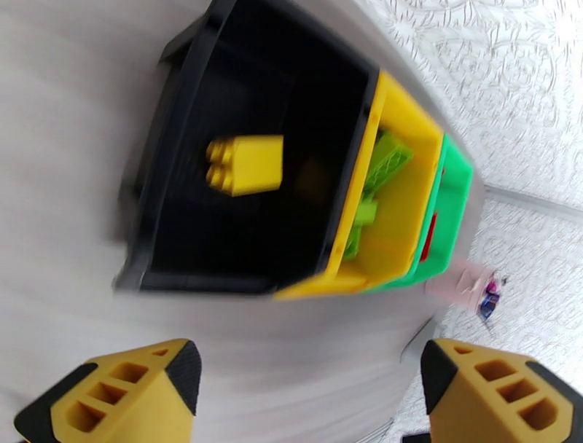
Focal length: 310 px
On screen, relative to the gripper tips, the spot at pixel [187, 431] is lower.
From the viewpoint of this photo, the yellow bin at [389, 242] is 28.6 centimetres away.
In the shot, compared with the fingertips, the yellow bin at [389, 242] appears higher.
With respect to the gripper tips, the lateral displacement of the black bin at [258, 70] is 3.3 centimetres left.
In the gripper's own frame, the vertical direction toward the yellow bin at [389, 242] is down.
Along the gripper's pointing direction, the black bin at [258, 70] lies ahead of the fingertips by 17.4 centimetres.
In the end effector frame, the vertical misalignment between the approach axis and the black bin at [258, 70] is 8.4 centimetres up.
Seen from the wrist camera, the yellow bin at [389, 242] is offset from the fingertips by 8.3 centimetres right.
